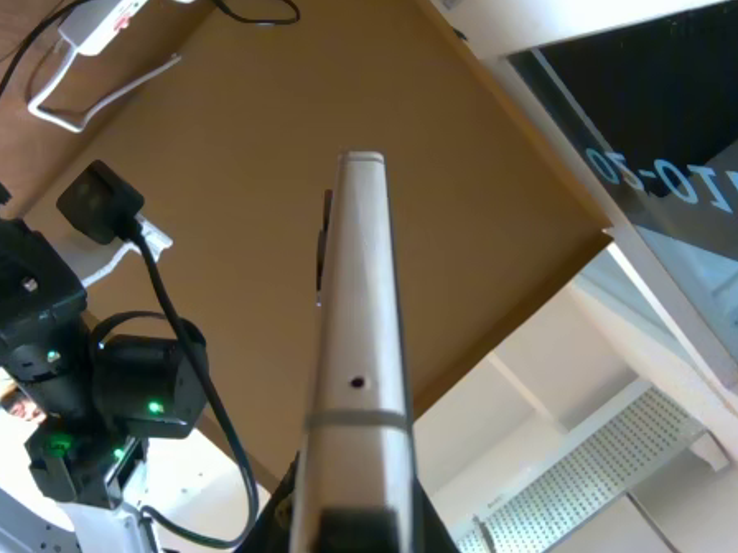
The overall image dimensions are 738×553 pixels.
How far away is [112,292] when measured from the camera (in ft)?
3.139

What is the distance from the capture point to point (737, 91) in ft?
1.778

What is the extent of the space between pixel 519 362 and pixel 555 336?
0.218 meters

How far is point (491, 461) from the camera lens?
9.293ft

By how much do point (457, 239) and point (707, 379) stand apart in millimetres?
834

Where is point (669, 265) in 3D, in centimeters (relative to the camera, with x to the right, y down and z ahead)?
(63.1, -2.2, 112.7)

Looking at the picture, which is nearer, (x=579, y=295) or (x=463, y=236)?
(x=463, y=236)

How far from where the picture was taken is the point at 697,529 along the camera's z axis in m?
2.078

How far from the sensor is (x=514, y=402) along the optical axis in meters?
2.820

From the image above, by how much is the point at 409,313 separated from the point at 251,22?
22.88 inches

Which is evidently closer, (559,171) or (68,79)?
(68,79)

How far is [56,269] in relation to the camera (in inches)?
11.17

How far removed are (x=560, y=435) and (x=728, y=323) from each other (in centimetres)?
171.8

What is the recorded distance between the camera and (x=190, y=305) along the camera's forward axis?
0.981 meters

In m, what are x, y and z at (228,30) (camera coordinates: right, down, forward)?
(-0.232, -0.405, 0.880)

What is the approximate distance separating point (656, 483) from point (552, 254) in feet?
5.742

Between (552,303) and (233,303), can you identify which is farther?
(552,303)

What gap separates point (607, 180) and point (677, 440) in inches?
66.88

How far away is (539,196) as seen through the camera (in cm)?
101.5

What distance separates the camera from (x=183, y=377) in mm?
354

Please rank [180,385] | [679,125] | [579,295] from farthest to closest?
[579,295] → [679,125] → [180,385]

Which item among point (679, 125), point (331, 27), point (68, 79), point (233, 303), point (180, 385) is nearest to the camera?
point (180, 385)

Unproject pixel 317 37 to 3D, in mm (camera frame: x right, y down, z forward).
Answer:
(-87, -401, 898)
